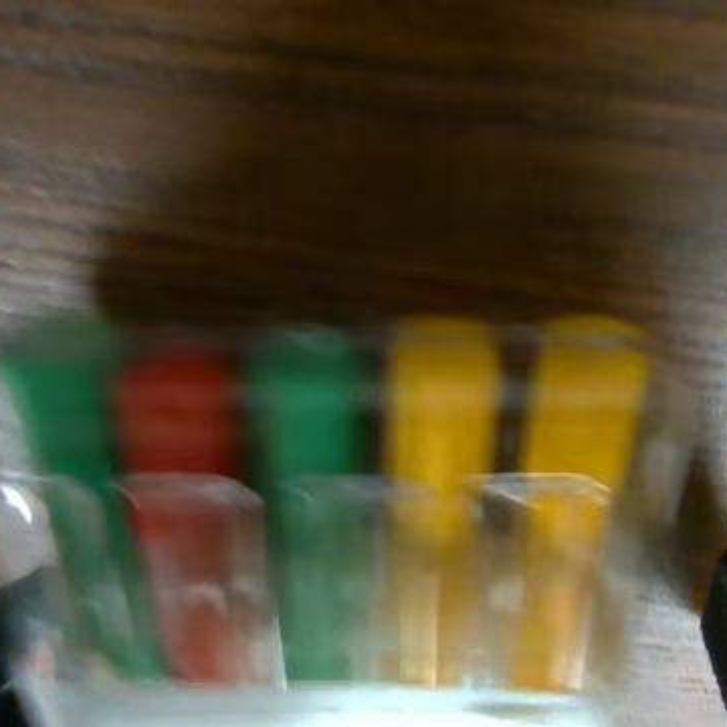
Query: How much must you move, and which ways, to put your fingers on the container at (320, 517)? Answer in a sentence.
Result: In the tool frame, the container is offset from the fingertips by 0.7 cm left, 3.1 cm up and 2.0 cm back.
